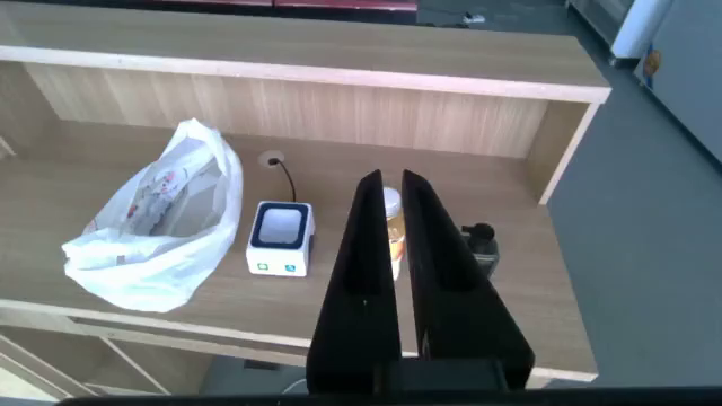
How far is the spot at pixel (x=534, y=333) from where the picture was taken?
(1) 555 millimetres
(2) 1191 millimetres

1

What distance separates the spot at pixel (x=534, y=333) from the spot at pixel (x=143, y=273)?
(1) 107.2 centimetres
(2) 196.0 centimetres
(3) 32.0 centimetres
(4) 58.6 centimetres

4

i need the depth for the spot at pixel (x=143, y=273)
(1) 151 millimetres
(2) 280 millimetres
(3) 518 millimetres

3

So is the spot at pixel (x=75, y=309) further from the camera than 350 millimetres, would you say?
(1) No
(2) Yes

2

